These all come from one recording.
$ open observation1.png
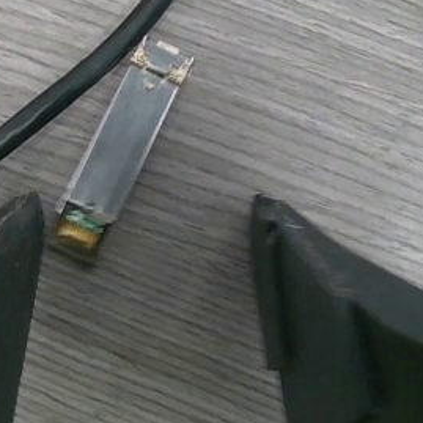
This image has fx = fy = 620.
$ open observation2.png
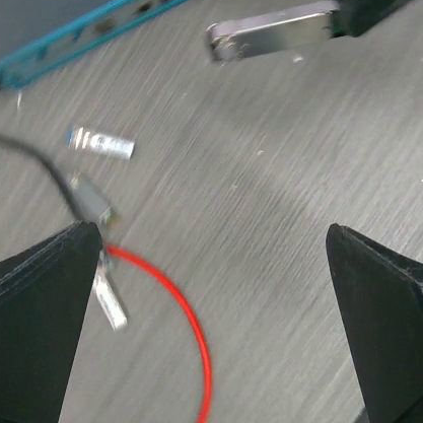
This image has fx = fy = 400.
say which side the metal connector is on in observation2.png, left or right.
right
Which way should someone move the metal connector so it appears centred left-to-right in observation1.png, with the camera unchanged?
right
